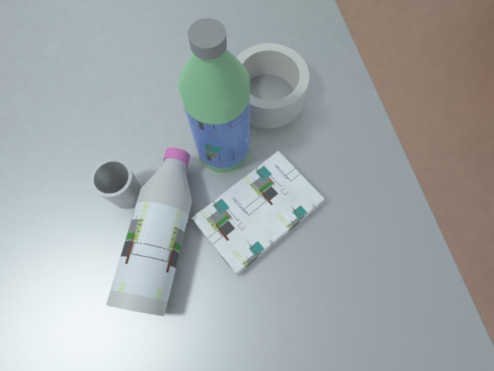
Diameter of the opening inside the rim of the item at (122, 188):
3.8 cm
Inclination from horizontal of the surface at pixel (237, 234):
0°
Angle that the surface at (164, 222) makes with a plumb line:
65°
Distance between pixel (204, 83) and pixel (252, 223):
17.4 cm
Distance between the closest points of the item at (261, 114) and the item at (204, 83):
1.6 cm
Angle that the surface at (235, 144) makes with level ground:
90°
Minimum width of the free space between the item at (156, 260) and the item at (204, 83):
1.1 cm
